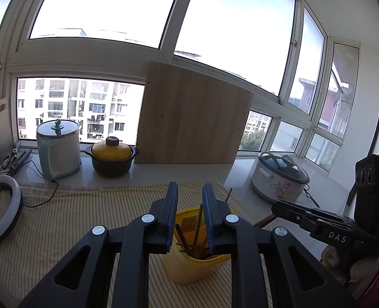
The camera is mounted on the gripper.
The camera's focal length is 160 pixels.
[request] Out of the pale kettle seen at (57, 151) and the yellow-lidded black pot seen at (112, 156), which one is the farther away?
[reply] the yellow-lidded black pot
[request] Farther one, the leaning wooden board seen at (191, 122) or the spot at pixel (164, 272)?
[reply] the leaning wooden board seen at (191, 122)
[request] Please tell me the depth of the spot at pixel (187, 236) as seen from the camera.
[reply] roughly 0.320 m
